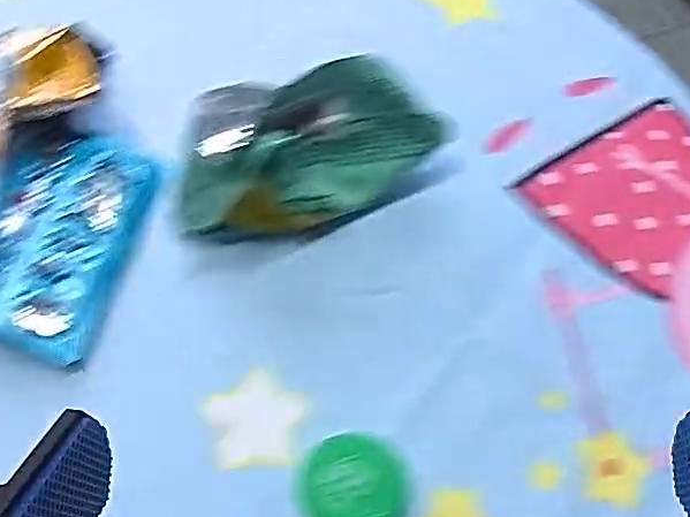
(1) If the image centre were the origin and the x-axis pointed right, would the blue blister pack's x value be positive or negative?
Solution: negative
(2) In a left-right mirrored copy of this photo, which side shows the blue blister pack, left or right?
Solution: right
